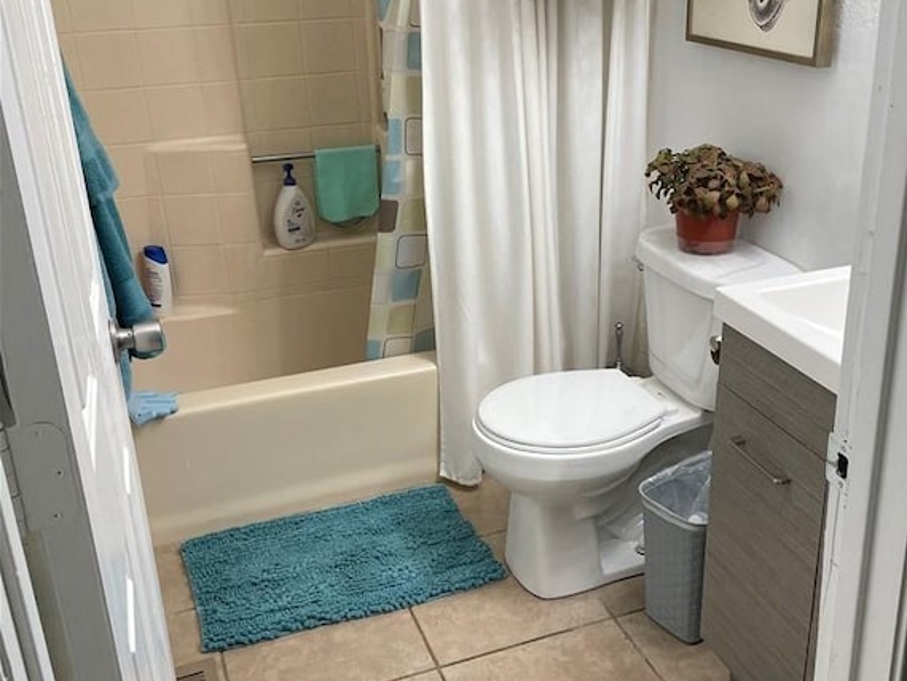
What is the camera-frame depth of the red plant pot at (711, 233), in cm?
222.5
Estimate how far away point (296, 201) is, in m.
3.20
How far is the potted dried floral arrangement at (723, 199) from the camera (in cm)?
219.3
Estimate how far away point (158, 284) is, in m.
3.06
